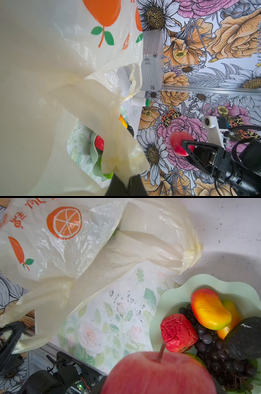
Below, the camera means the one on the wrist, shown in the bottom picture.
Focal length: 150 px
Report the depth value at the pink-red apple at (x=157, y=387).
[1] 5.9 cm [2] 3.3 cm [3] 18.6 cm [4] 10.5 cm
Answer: 1
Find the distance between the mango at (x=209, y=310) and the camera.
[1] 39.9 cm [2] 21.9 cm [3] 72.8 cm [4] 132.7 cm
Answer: 2
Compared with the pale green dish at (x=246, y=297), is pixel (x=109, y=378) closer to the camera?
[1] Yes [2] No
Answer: 1
